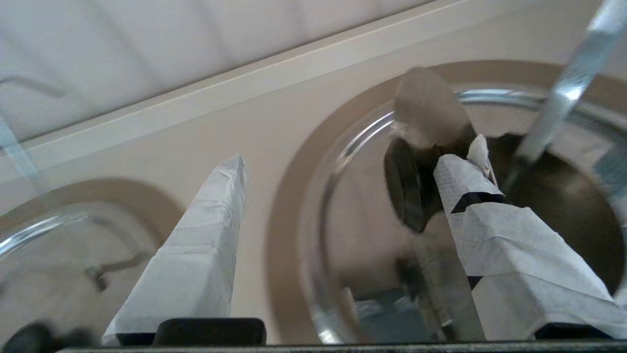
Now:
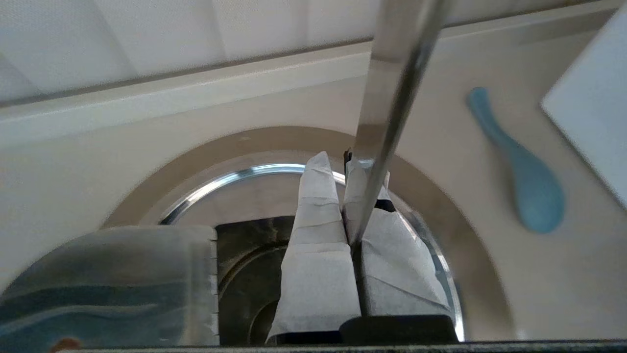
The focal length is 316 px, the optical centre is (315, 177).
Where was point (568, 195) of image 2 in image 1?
out of view
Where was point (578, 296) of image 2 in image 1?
out of view
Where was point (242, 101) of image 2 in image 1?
[411, 35]
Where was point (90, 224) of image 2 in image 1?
[293, 150]
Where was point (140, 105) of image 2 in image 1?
[321, 48]
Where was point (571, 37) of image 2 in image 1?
out of view
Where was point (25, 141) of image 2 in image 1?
[230, 94]
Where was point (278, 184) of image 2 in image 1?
[470, 97]
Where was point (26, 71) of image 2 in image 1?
[235, 31]
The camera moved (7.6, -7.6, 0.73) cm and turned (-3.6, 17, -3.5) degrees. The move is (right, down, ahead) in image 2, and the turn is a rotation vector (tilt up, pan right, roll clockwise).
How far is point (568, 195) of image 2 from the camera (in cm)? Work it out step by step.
Match in image 1: out of view, so can't triangulate
Estimated depth ≈ 27.3 cm
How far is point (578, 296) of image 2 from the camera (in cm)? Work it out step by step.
Match in image 1: out of view, so can't triangulate
Estimated depth ≈ 23.5 cm
